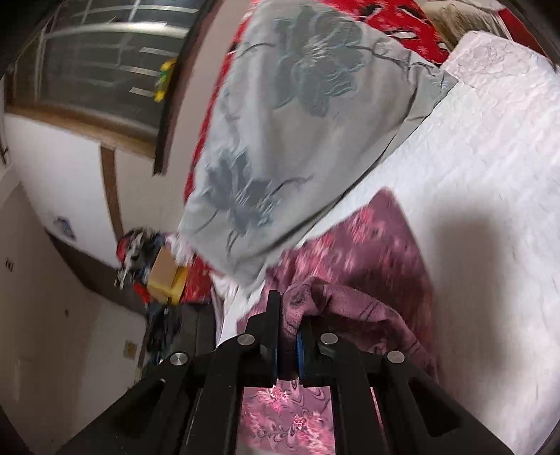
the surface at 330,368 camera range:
6.4 centimetres
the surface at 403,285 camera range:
16.0 centimetres
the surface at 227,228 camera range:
43.6 centimetres
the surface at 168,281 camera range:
106.7 centimetres
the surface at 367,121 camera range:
22.1 centimetres
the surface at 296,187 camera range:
31.5 centimetres
